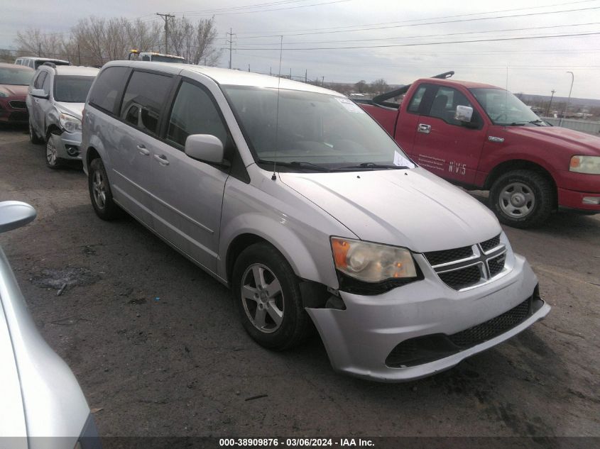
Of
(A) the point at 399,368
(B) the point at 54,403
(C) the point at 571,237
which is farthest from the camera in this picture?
(C) the point at 571,237

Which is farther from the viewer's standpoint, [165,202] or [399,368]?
[165,202]

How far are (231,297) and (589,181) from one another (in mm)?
4932

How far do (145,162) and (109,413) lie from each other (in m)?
2.33

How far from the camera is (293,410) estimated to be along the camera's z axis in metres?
2.48

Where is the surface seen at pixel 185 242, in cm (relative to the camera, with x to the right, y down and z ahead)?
(-94, 15, 366)

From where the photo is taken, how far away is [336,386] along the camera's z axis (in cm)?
270

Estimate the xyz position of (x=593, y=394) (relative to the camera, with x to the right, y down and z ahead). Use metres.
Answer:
(1.84, 1.06, 2.79)

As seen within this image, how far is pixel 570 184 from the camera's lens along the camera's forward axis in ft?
19.2

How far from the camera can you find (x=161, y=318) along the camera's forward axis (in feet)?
11.0

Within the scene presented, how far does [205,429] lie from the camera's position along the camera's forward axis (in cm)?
231

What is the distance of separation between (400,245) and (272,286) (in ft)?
2.77

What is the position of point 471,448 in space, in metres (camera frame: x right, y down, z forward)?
(0.88, 1.15, 2.29)

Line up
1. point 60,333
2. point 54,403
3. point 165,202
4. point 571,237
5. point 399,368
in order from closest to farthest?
point 54,403 < point 399,368 < point 60,333 < point 165,202 < point 571,237

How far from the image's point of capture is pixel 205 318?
134 inches

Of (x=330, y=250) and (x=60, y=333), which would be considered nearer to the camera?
(x=330, y=250)

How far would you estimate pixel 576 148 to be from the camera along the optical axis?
589 centimetres

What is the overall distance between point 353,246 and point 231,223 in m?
1.00

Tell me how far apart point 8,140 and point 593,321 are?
1196cm

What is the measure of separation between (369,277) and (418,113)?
18.4 ft

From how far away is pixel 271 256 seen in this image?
2.75m

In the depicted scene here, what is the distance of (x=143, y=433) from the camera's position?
2250 mm

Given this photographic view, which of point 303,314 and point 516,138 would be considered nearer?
point 303,314
